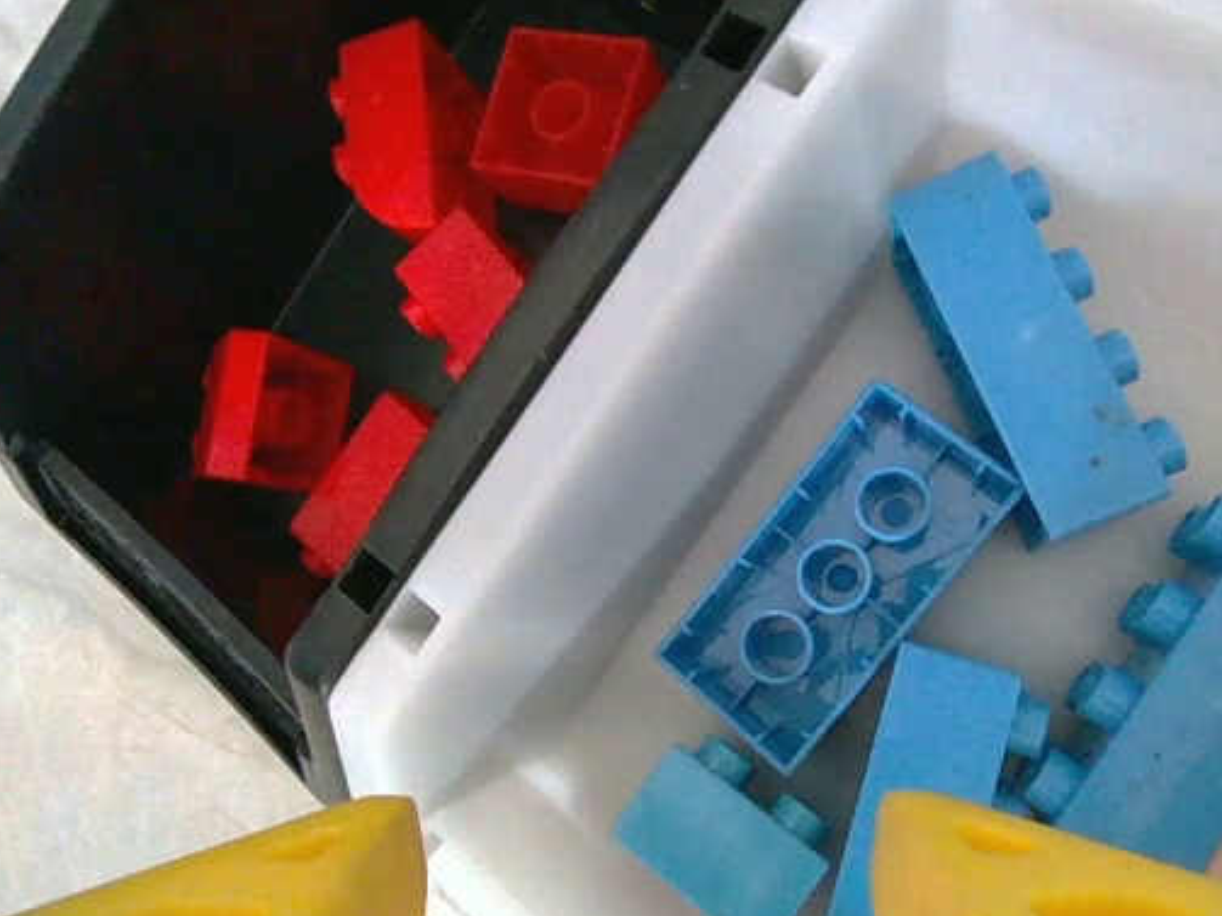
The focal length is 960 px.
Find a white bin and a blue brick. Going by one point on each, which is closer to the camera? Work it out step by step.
White bin: pixel (1215, 117), depth ≈ 13.0 cm
Blue brick: pixel (897, 499), depth ≈ 16.4 cm
Compare the depths: 13.0 < 16.4
Closer to the camera: white bin
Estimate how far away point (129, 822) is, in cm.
23.5
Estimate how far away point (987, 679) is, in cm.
14.8
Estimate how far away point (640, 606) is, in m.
0.194
